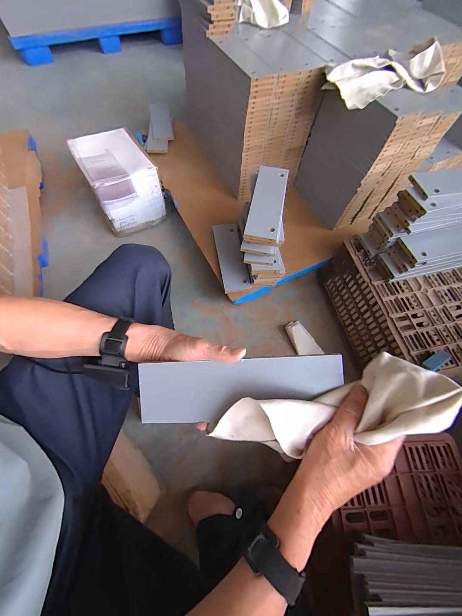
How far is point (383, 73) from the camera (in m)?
0.630
